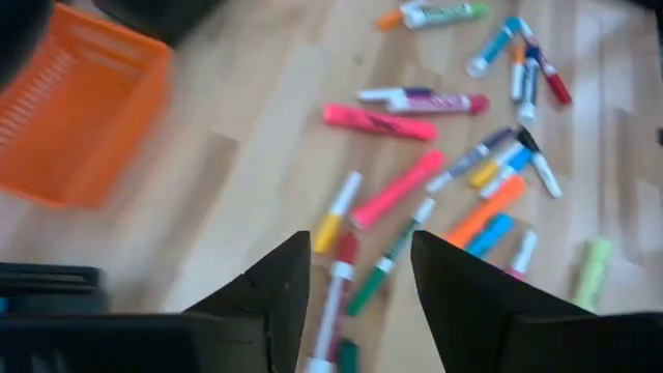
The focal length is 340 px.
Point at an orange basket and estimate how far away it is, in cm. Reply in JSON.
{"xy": [79, 114], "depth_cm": 29.8}
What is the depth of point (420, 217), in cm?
32.5
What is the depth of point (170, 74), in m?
0.331
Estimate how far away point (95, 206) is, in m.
0.271
